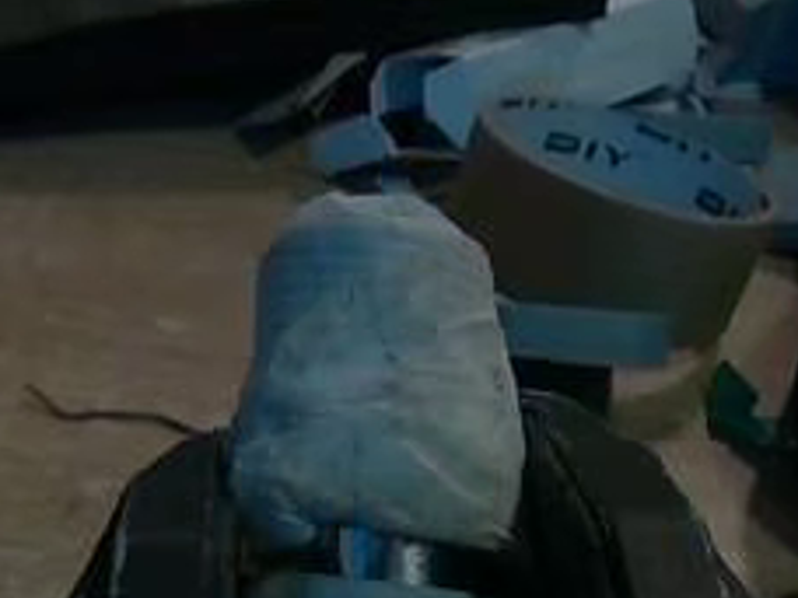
Listing the crumpled white wad and the tape roll by position from left to right, someone accidentally reversed the order. Which ended up last, the tape roll or the crumpled white wad?

the crumpled white wad

Does moving the tape roll a short way to the left in the image take it farther from the crumpled white wad?

no

A shout from the camera bounces off each object. Which of the tape roll or the crumpled white wad sends its echo back quicker?

the crumpled white wad

If the camera moved only as far as the tape roll is away, would it still fall short of the crumpled white wad?

no

